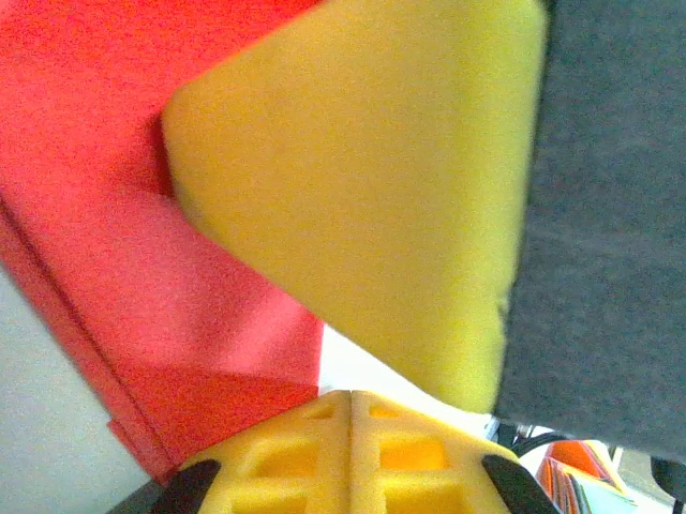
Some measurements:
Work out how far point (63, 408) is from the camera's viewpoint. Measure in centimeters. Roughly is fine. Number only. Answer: 5
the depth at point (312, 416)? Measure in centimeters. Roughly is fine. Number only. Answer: 8
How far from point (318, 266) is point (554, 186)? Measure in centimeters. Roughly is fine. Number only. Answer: 2
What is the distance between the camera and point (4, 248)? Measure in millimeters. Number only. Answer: 41
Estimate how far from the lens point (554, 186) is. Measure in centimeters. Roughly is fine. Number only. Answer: 3
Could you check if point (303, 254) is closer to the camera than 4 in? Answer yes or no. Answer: yes
